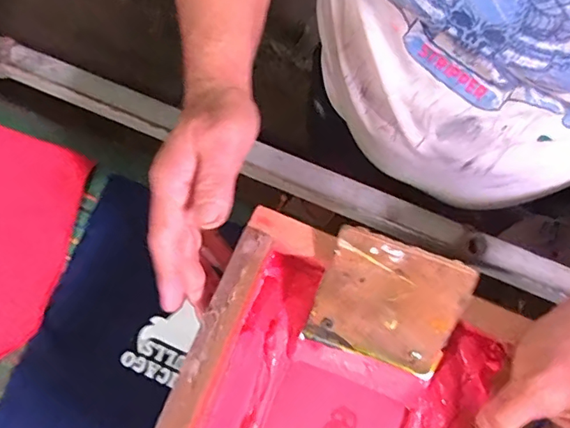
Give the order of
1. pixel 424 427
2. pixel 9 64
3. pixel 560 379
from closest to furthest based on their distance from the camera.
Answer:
pixel 560 379 < pixel 424 427 < pixel 9 64

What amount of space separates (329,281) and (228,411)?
0.125m

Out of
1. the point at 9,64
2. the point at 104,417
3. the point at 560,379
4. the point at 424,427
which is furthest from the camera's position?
the point at 9,64

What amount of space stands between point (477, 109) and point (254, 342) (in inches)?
9.61

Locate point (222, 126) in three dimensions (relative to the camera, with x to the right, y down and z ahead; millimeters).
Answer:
(-42, -59, 350)

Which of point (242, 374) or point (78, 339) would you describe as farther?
point (78, 339)

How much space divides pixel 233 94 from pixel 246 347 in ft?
0.634

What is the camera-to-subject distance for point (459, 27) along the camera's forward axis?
0.313m

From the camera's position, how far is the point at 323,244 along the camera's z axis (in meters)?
0.388

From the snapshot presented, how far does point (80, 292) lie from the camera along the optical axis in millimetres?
510

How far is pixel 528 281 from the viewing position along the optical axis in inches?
18.33

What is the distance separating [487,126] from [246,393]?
27.1cm

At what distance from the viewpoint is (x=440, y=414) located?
1.258ft

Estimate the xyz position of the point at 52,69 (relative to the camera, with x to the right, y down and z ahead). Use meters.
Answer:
(-0.252, -0.157, 0.572)

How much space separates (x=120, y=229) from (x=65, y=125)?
0.448 ft

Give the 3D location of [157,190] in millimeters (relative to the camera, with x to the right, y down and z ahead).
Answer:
(-87, -16, 357)

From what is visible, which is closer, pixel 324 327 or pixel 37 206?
pixel 324 327

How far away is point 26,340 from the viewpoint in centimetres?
49.9

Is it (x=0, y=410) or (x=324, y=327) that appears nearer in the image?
(x=324, y=327)

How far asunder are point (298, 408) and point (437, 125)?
0.791 ft

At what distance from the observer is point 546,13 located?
0.276 metres

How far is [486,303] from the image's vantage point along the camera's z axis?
39.3cm

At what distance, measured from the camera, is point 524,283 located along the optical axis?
0.466 m
